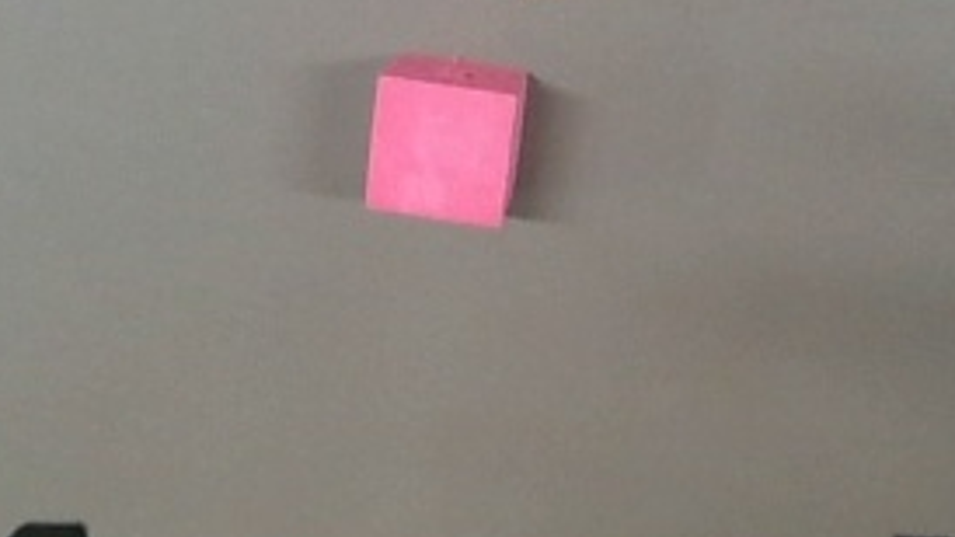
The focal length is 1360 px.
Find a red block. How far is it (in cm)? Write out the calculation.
Location: (451, 113)
Opposite edges: (432, 219), (457, 60)
Size in the image = √((457 - 432)² + (219 - 60)²) = 161 px
Real size ≈ 7.0 cm
Distance = focal length × real size / size in the image = 1360 × 7.0 / 161 = 59.1 cm
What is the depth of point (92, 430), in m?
0.667
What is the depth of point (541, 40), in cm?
62.4
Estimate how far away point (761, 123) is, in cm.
62.7
